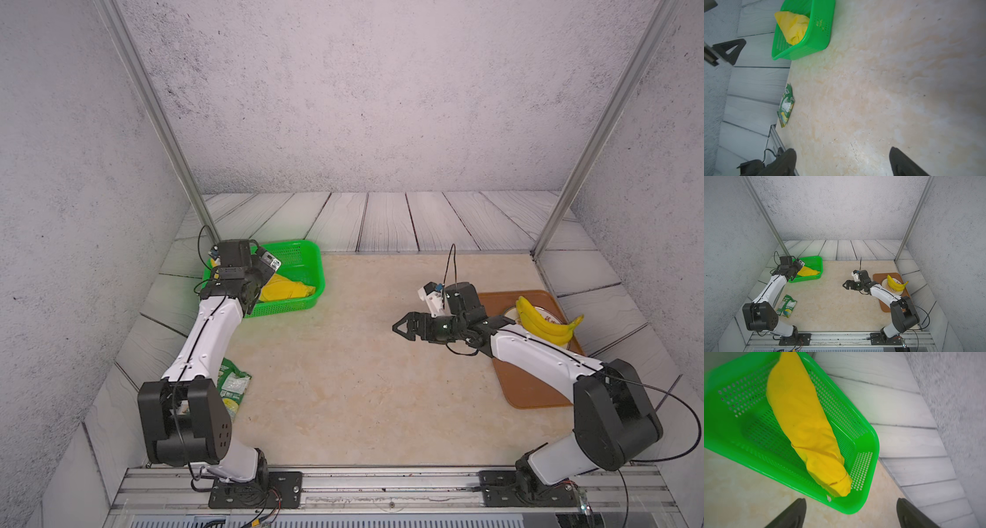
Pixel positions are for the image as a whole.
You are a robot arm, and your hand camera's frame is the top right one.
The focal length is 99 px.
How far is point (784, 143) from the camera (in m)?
0.49
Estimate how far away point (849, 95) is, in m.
0.27
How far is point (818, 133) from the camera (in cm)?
33.6
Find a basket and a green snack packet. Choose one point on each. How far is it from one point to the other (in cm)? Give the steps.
Basket: at (820, 30), depth ≈ 30.9 cm
Green snack packet: at (785, 104), depth ≈ 48.5 cm
Difference across the image ≈ 31.9 cm
Depth difference = 48.5 − 30.9 = 17.6 cm
Straight-line distance = √(difference across the image² + depth difference²) = √(31.9² + 17.6²) = 36.4 cm
